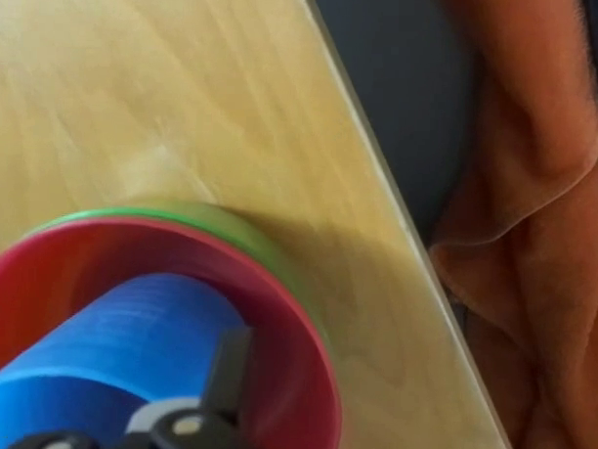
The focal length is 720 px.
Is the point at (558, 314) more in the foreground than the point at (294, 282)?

No

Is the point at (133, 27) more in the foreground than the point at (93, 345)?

No

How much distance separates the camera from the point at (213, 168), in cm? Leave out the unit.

24.3

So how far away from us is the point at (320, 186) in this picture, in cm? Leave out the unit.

24.0

